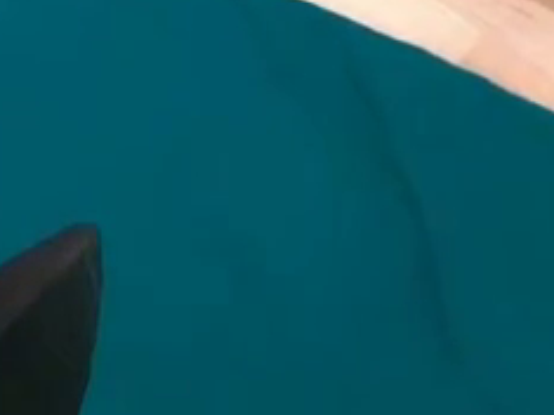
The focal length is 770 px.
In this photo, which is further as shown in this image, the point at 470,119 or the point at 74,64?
the point at 74,64

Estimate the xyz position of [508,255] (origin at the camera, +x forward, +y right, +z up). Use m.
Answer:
(0.283, 0.084, -0.017)

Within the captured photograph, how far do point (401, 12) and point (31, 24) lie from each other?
15.9 cm

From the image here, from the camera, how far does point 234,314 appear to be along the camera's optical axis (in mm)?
293

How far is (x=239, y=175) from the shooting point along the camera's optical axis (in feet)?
0.990

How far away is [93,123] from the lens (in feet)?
1.032

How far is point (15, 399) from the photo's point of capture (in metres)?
0.078

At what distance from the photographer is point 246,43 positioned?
1.021ft

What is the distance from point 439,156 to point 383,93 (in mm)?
33

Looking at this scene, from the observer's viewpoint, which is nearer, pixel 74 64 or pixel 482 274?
pixel 482 274

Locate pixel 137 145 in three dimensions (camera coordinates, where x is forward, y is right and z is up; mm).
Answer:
(310, -57, 26)

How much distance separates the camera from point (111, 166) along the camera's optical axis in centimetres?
31.0

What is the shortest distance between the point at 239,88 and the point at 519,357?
0.477 ft

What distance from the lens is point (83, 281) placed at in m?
0.096

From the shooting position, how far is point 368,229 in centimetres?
29.1

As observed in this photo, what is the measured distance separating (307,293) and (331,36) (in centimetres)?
10.3

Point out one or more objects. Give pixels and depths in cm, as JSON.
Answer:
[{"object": "green cloth", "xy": [291, 244], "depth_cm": 29.5}]
